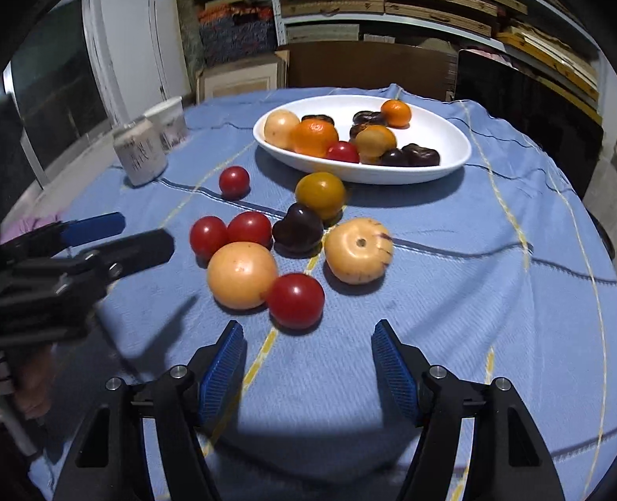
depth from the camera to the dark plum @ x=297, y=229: 0.151 m
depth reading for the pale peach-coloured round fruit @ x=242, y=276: 0.128 m
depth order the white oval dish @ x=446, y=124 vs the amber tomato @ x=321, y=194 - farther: the white oval dish
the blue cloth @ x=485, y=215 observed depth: 0.179 m
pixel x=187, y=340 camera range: 0.130 m
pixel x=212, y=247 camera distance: 0.154 m
